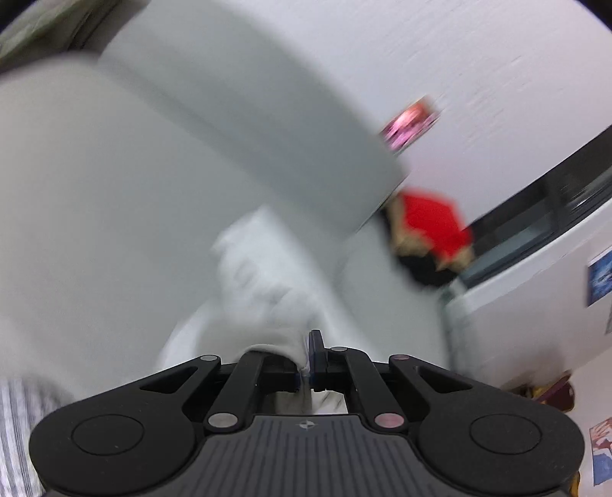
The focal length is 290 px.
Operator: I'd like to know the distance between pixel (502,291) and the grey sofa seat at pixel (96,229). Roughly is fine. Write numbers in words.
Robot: Fifty-six inches
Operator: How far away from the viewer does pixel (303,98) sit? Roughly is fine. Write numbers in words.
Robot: Twenty-one inches
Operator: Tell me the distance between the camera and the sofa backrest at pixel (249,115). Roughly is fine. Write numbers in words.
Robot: Twenty-one inches
